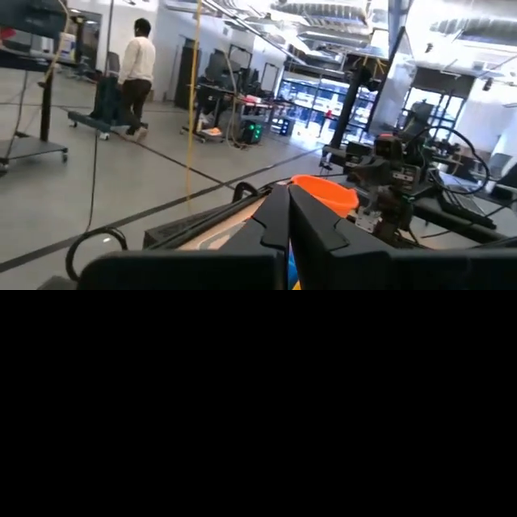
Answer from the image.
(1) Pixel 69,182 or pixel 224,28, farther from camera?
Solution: pixel 224,28
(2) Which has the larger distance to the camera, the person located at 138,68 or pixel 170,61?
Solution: pixel 170,61
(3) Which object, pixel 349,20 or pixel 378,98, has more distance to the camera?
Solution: pixel 349,20
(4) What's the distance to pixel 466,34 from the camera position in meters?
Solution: 3.45
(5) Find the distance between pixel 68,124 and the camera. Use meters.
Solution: 3.20
